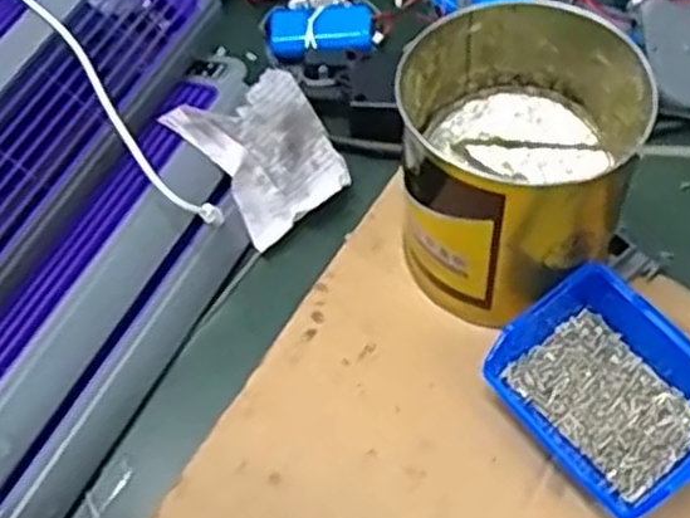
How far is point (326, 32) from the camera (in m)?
0.569
